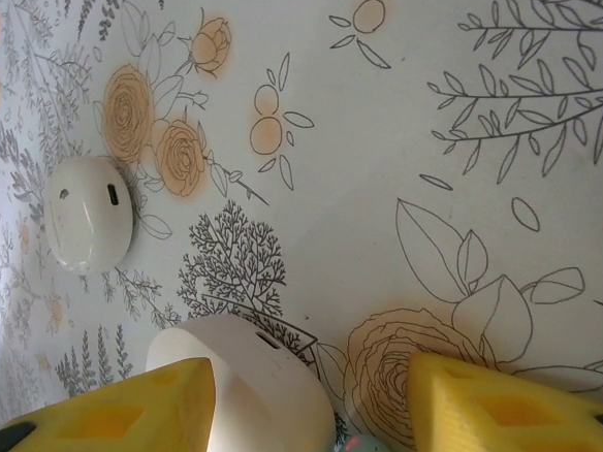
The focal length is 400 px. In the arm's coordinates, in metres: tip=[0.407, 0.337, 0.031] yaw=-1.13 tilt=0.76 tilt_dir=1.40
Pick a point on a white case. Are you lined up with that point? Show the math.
White case: pixel (258, 387)
Where the gripper would land if it went straight down: (348, 355)
Gap right in the image ≈ -0.012 m
Gap up in the image ≈ -0.003 m
Image right, in the arm's axes = (cos(yaw), sin(yaw)) = (cos(-1.13), sin(-1.13)) = (0.427, -0.904)
Image up, in the arm's axes = (-sin(yaw), cos(yaw)) = (0.904, 0.427)
Move = gap right × image right + gap up × image up = -0.012 × (0.427, -0.904) + (-0.003) × (0.904, 0.427) = (-0.008, 0.010) m
Target = tip + move = (0.407, 0.337) + (-0.008, 0.010) = (0.399, 0.347) m
Distance to move = √((-0.008)² + 0.010²) = 0.013 m
Lined up (within 0.02 m)? 0.013 < 0.02, so yes
